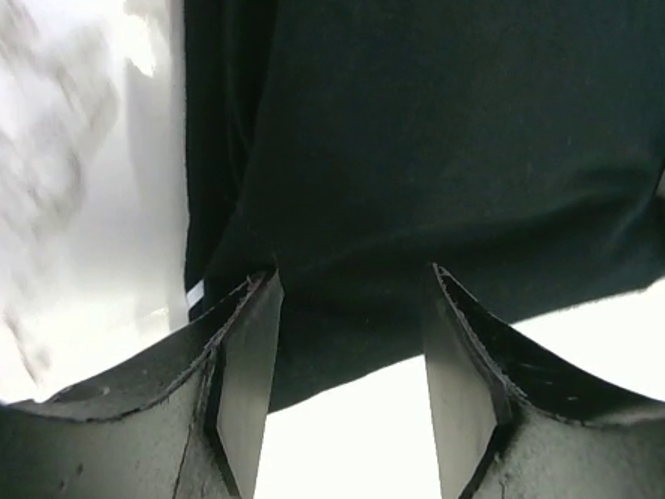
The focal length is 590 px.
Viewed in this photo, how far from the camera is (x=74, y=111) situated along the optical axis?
0.383ft

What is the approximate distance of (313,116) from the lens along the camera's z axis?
13.7 centimetres

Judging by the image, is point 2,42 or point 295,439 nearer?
point 2,42

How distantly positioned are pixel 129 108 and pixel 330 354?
0.090 metres

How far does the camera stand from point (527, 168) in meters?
0.181

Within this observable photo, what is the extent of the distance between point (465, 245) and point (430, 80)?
60 mm

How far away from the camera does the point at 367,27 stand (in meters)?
0.134

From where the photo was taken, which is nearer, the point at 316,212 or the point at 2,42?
the point at 2,42

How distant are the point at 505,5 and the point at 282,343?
0.110 meters

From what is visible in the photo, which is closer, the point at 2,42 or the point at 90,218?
the point at 2,42

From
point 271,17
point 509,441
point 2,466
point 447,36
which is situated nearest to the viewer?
point 2,466

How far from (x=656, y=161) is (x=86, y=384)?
8.62 inches

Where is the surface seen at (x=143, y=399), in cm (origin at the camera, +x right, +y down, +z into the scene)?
(-2.3, 1.8, 7.4)

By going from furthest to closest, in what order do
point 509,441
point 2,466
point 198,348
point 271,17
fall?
1. point 271,17
2. point 198,348
3. point 509,441
4. point 2,466

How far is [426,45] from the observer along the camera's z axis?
14.4 centimetres

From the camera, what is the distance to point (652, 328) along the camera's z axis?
12.89 inches

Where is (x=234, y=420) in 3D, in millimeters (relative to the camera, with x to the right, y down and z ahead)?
(-17, 29, 102)

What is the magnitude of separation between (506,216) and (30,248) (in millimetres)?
136

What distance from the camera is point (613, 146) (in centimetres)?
20.1

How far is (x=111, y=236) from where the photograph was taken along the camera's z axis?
132mm

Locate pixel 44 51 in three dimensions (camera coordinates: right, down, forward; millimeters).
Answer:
(-54, -37, 109)

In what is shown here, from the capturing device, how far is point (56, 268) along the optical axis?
0.129m

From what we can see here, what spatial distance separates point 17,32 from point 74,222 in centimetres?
4.0
